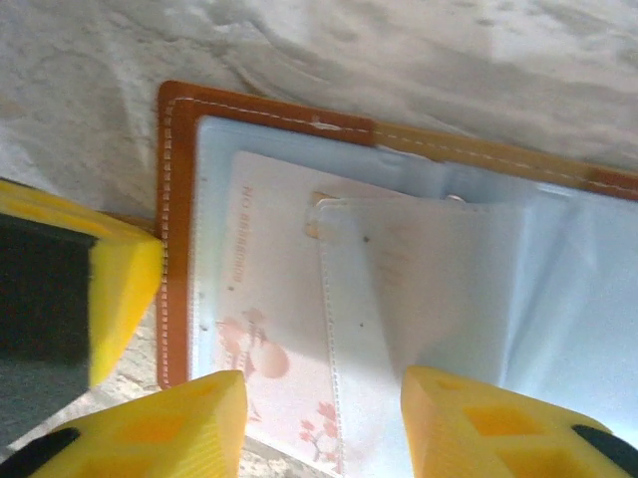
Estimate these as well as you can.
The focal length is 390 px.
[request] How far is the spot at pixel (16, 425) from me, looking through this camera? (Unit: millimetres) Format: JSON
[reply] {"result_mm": 76}
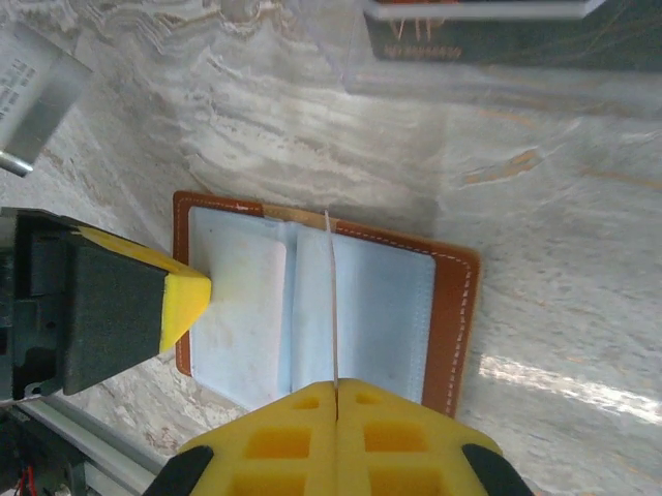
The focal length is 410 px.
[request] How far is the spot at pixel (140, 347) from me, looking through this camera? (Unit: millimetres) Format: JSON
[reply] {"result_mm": 164}
